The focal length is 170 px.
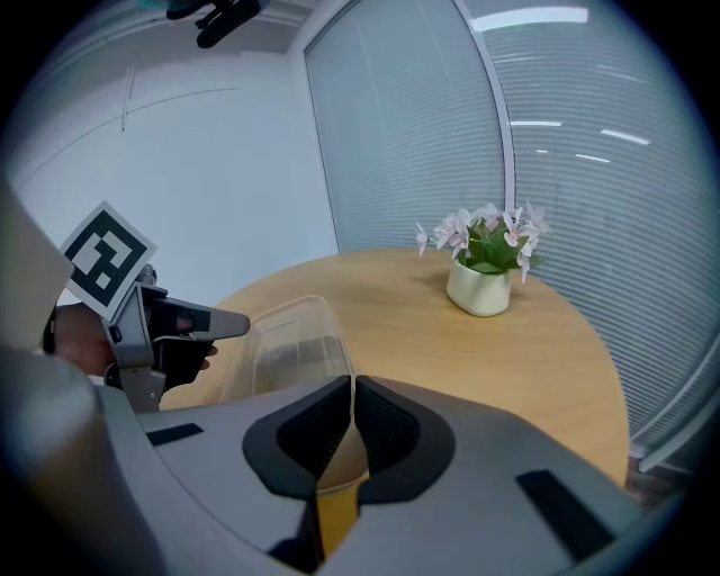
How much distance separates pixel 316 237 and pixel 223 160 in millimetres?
828

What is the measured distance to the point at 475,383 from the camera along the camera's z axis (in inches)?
6.49

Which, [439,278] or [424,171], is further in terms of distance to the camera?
[424,171]

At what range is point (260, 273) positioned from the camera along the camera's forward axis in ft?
3.53

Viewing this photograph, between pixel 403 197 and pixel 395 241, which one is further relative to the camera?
pixel 395 241

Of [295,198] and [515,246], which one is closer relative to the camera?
[515,246]

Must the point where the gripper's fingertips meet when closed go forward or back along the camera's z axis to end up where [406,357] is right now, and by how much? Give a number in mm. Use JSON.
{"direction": "forward", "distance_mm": 116}

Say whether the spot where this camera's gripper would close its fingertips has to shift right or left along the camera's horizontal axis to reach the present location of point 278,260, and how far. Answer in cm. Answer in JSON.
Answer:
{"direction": "left", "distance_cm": 56.3}

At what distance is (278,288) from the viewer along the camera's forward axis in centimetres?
51.9

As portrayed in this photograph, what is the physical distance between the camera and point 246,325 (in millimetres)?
162

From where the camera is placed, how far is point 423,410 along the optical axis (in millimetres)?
63

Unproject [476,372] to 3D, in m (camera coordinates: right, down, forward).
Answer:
(0.147, 0.105, 0.177)

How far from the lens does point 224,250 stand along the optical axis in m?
0.90

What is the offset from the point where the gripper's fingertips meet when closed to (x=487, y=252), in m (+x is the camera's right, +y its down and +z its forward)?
(0.213, -0.112, 0.126)

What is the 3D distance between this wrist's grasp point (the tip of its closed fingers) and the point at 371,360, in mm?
132

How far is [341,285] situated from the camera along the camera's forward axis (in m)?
0.47

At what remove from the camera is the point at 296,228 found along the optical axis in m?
1.12

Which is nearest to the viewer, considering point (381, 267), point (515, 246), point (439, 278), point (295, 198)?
point (515, 246)

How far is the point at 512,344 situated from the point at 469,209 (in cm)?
56.3

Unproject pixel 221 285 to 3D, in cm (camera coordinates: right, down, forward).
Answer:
(-90.9, -2.8, 93.9)

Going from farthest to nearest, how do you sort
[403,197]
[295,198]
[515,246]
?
[295,198] → [403,197] → [515,246]

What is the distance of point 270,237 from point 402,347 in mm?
1140

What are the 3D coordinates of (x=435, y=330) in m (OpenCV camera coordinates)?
(0.124, 0.066, 0.259)

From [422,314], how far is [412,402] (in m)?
0.25

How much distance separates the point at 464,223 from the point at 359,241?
34.71 inches

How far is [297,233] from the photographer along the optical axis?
3.705ft

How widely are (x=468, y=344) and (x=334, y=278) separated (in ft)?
1.33
